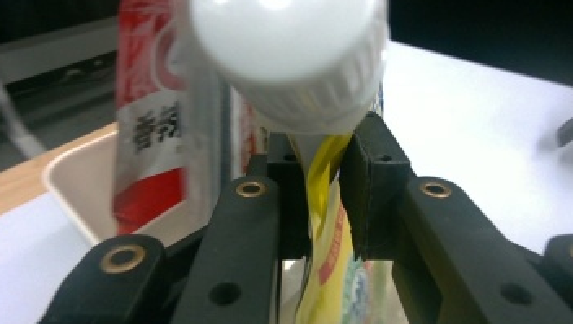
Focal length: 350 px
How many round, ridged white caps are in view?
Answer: There is one round, ridged white cap.
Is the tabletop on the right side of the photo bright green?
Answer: No, the tabletop there is white.
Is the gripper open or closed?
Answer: The gripper is mostly closed, with its jaws close together around something.
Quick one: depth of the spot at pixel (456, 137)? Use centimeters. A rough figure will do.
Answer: 43
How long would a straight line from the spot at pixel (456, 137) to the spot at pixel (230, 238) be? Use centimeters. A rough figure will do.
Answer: 43
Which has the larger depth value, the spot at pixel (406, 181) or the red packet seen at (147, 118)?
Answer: red packet seen at (147, 118)
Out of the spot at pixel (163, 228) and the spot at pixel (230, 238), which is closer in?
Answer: spot at pixel (230, 238)
